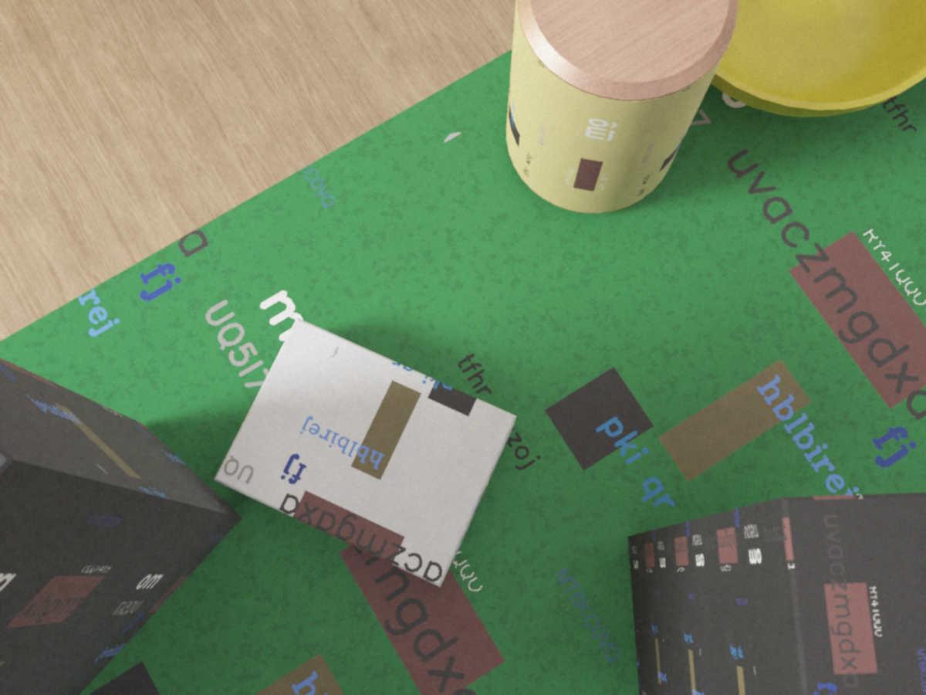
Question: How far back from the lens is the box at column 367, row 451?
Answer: Approximately 36.9 cm

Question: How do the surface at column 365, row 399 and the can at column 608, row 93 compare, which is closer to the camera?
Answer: The can at column 608, row 93

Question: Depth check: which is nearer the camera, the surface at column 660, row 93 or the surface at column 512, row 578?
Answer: The surface at column 660, row 93

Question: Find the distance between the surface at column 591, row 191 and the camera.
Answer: Approximately 39.1 cm

